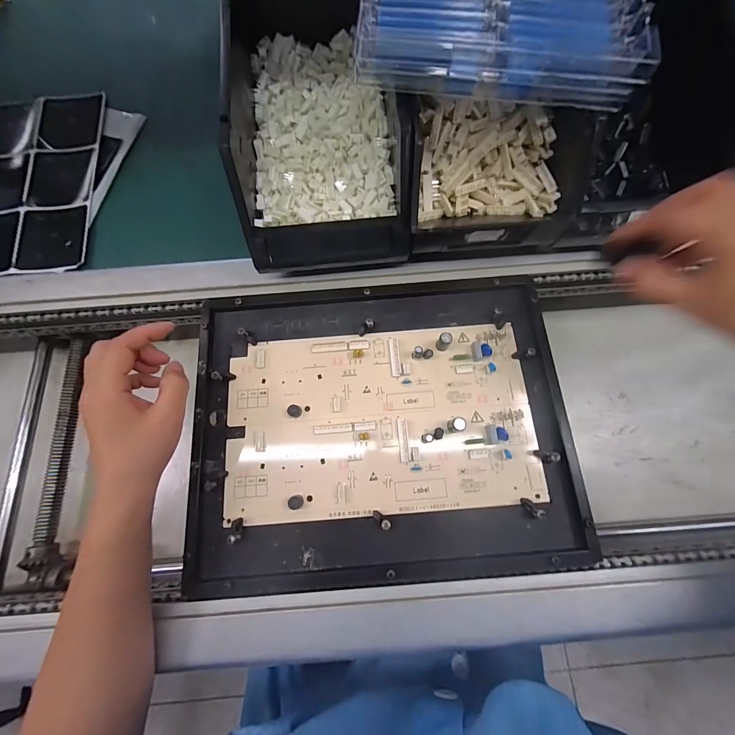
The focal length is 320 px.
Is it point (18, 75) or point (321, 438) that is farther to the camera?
point (18, 75)

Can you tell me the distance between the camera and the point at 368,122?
33.0 centimetres

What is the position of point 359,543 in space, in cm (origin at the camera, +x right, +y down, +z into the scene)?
(-0.7, 15.4, 28.3)

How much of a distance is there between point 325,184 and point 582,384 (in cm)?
40.1

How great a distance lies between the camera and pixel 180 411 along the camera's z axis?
251 millimetres

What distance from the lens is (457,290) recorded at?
342 millimetres

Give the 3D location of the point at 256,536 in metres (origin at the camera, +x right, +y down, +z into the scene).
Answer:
(-0.098, 0.150, 0.286)

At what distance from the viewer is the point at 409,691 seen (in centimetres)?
28.9

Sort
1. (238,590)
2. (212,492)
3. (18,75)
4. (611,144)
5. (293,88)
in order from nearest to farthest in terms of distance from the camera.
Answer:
(238,590) → (212,492) → (293,88) → (611,144) → (18,75)

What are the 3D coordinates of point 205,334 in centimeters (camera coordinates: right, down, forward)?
(-16.9, -3.4, 33.5)

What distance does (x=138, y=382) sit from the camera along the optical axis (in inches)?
11.05

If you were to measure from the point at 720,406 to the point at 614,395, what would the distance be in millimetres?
118

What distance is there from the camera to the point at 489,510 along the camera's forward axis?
0.29m

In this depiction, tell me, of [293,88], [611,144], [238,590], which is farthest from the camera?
[611,144]

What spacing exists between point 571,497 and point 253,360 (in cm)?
32.3

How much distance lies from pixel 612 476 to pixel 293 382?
1.303 ft

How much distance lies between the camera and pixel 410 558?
0.918ft

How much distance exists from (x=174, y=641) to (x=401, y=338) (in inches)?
12.71

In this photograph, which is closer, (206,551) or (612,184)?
(206,551)

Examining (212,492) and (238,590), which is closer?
(238,590)

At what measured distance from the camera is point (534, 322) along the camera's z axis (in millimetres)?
331

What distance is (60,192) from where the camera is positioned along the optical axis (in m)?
0.40

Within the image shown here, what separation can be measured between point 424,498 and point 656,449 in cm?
32.4
